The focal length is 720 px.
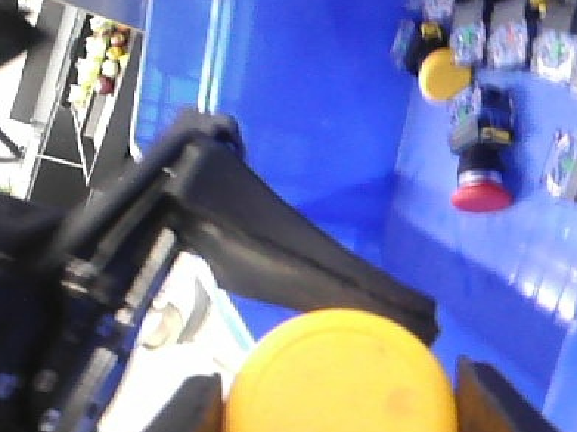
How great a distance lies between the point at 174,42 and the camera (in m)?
0.95

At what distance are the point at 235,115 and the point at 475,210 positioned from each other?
0.20m

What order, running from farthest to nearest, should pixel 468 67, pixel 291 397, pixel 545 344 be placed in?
pixel 468 67, pixel 545 344, pixel 291 397

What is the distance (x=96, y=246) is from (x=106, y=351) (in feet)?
0.09

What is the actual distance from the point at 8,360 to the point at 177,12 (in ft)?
2.71

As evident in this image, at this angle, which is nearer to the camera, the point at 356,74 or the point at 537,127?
the point at 537,127

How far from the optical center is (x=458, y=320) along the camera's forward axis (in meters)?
0.47

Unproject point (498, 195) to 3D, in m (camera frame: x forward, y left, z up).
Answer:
(0.426, -0.125, 0.012)

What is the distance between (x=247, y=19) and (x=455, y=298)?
252mm

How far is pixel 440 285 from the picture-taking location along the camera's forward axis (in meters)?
0.49

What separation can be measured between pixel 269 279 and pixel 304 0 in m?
0.39

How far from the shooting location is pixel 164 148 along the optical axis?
221mm

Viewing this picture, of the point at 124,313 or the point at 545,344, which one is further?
the point at 545,344

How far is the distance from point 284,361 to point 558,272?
0.32 meters

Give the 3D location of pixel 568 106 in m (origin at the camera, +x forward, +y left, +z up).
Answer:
(0.391, -0.154, 0.060)

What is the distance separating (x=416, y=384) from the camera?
10.1 centimetres

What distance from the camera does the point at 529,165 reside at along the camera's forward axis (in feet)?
1.38

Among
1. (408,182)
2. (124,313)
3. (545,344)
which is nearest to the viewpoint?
(124,313)

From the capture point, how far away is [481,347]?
0.44 meters

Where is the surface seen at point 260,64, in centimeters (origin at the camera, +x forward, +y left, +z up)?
(54.3, 2.1, 11.3)

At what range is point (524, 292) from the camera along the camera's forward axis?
1.349 feet

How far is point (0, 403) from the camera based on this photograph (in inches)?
6.80
